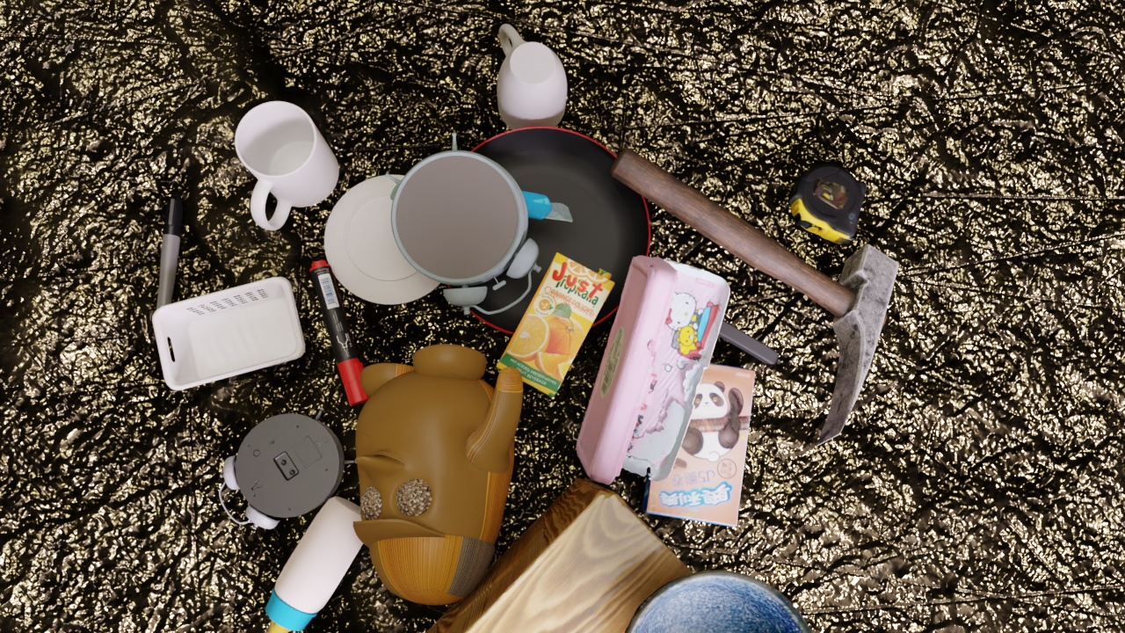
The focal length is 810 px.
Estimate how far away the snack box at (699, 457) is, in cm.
77.9
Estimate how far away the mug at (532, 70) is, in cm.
80.2
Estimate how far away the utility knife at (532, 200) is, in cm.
76.3
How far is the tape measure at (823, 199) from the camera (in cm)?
81.9
